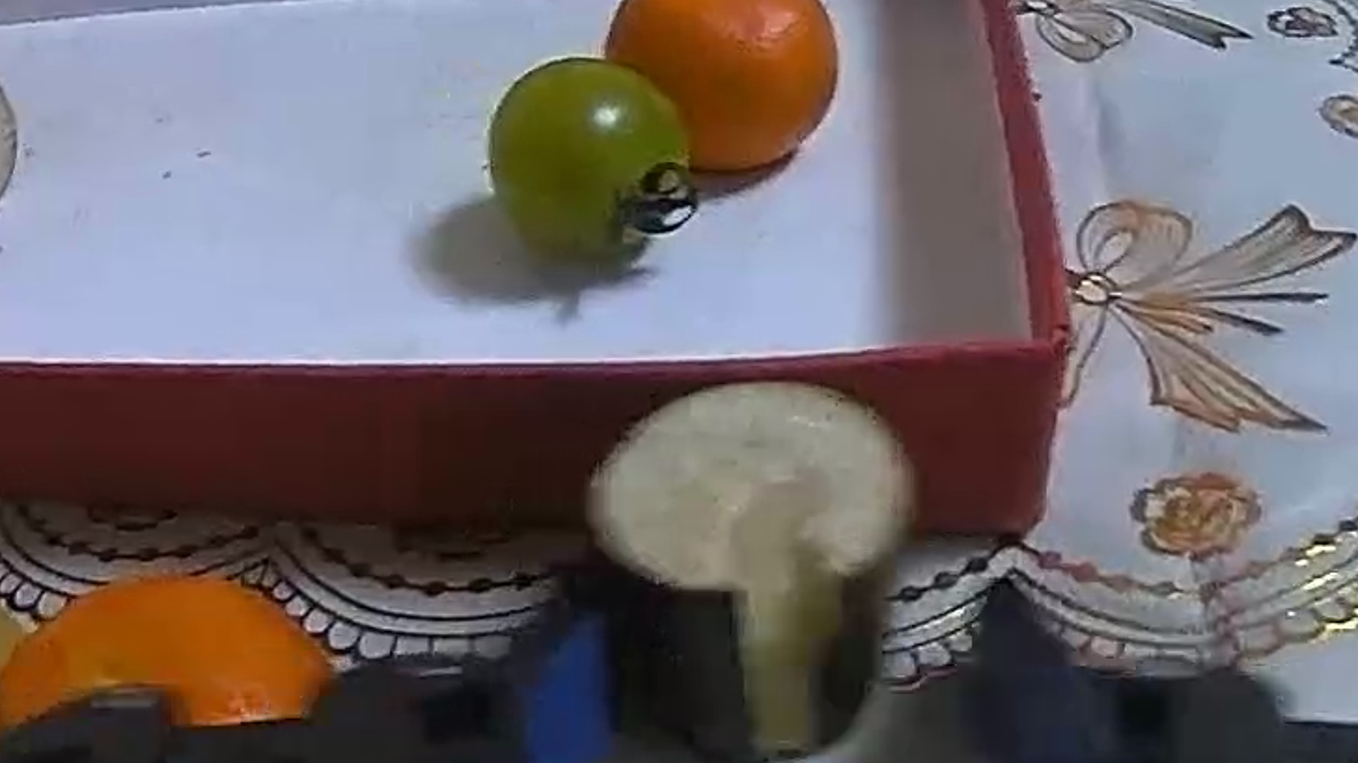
gripper opening for the green tomato at 582,140:
3.4 cm
the tray observed depth:
24.5 cm
dist the green tomato at 582,140 to the tray at 241,284:
7.4 cm
